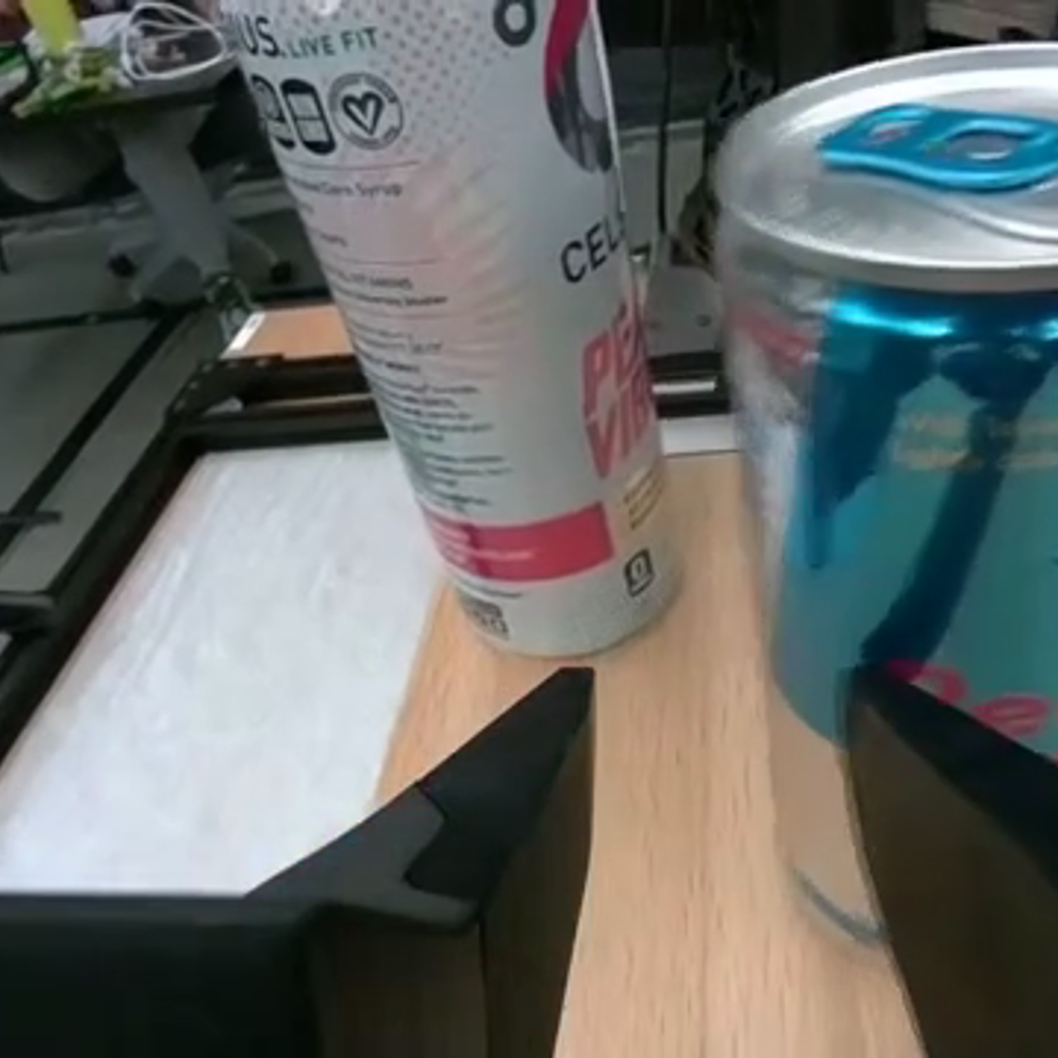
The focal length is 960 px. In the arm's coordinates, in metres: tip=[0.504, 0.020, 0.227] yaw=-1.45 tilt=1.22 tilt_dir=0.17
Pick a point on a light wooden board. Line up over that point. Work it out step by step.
Light wooden board: pixel (665, 880)
Spot straight below the gripper: (756, 1003)
Offset right in the picture ≈ -0.015 m
Offset up in the picture ≈ 0.024 m
Picture right, in the arm's axes = (cos(yaw), sin(yaw)) = (cos(-1.45), sin(-1.45)) = (0.121, -0.993)
Picture up, in the arm's axes = (-sin(yaw), cos(yaw)) = (0.993, 0.121)
Move = offset right × picture right + offset up × picture up = -0.015 × (0.121, -0.993) + 0.024 × (0.993, 0.121) = (0.022, 0.018) m
Goal = tip + move = (0.504, 0.020) + (0.022, 0.018) = (0.526, 0.038) m
Distance to move = √(0.022² + 0.018²) = 0.028 m
Lined up to begin with (within 0.02 m)? 0.028 ≥ 0.02, so no
